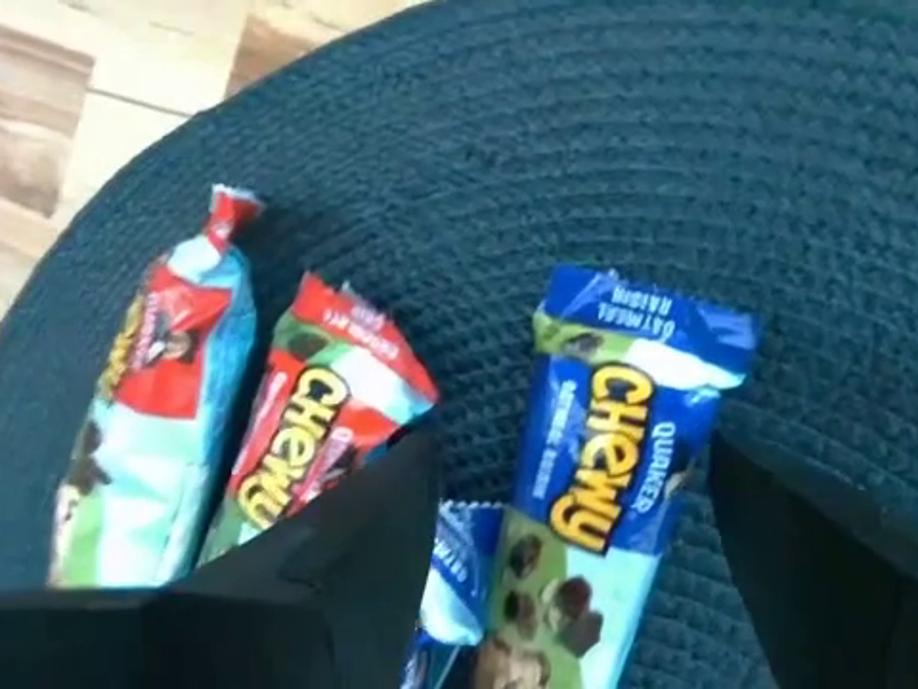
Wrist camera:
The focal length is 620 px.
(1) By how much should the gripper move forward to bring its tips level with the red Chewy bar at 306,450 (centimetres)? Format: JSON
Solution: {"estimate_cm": 1.8}
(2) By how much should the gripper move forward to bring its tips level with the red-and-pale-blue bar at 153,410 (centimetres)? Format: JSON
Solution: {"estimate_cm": 2.8}
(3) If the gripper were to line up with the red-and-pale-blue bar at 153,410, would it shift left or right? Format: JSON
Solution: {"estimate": "left"}
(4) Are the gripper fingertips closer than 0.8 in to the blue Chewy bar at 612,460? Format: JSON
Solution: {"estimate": true}
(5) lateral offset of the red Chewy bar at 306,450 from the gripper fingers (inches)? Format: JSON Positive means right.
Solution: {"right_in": -2.1}
